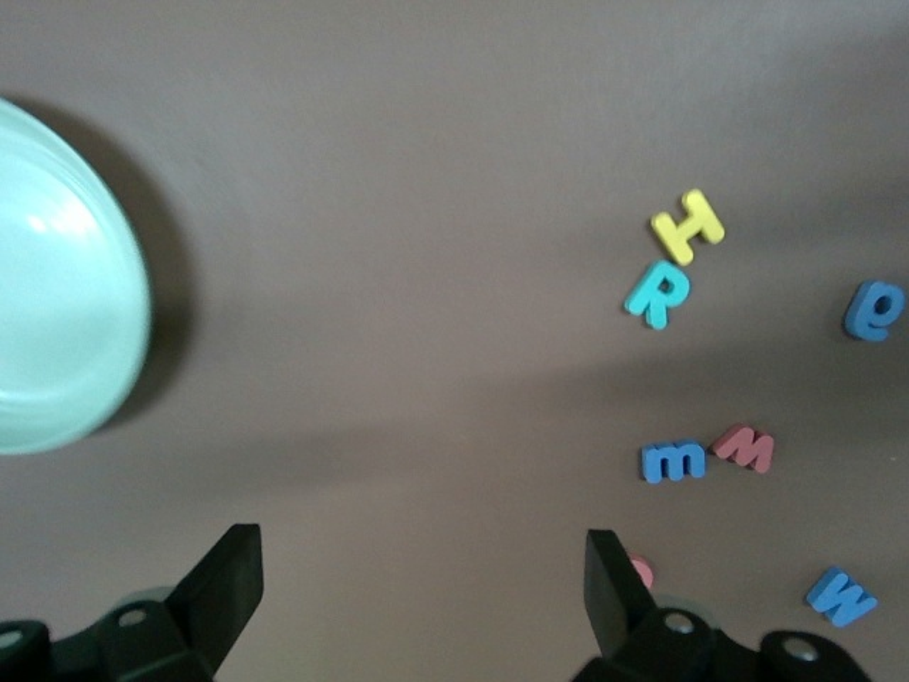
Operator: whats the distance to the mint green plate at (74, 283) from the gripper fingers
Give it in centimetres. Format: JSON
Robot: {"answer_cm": 27.6}
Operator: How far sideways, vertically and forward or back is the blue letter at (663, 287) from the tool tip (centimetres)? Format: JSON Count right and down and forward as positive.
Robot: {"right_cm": 12.9, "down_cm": -8.3, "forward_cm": 16.2}
